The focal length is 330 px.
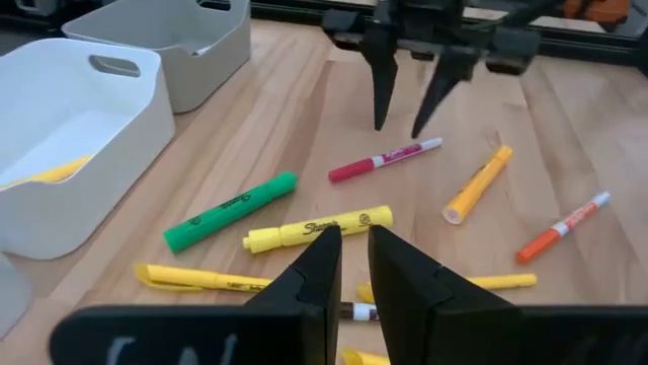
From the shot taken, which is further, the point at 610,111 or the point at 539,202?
the point at 610,111

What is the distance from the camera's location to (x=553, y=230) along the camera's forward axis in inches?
10.96

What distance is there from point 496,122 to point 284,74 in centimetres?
28.0

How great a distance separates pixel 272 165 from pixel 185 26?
312mm

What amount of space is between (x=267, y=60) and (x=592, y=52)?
0.502 metres

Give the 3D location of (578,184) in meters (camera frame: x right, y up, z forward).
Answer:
(0.255, 0.001, 0.328)

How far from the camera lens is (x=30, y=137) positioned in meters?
0.320

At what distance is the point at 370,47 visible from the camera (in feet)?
0.949

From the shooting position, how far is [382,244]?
88 millimetres

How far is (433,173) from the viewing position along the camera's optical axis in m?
0.329

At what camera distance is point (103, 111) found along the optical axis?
0.367 metres

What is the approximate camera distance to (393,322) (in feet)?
0.261

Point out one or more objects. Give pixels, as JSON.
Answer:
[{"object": "yellow highlighter", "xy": [319, 228]}]

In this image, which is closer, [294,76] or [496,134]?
[496,134]

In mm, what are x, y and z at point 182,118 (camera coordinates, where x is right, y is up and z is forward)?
(-165, 77, 374)

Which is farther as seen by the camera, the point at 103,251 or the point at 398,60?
the point at 398,60

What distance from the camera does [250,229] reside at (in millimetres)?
275

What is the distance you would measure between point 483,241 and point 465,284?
23.6 cm
